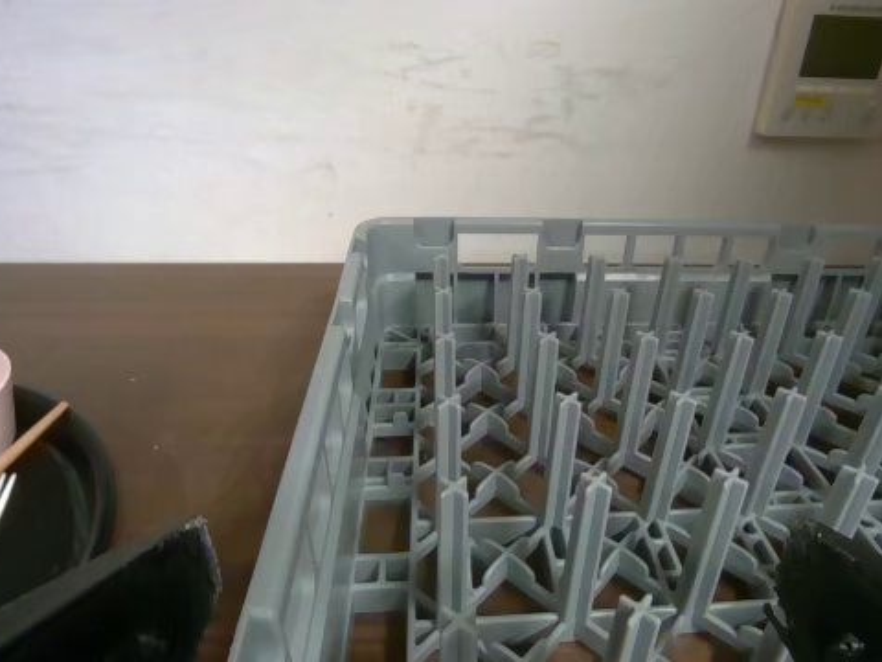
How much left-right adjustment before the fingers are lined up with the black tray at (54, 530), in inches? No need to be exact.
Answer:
Left 9 inches.
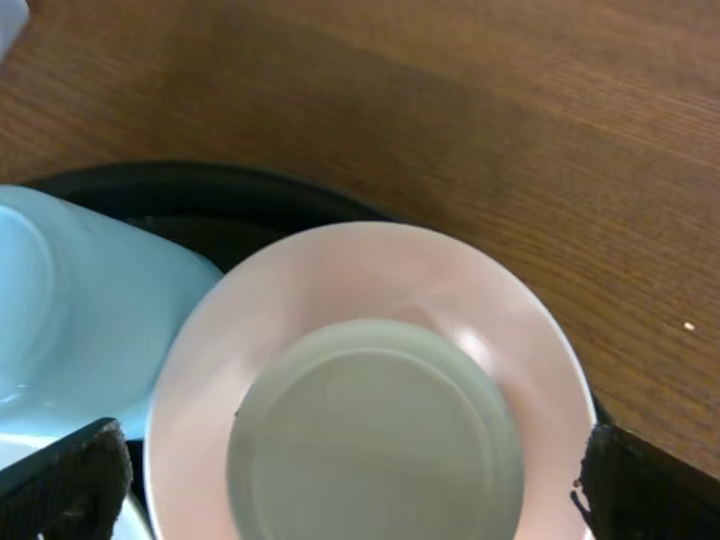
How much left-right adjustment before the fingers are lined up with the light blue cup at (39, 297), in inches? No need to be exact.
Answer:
Left 3 inches.
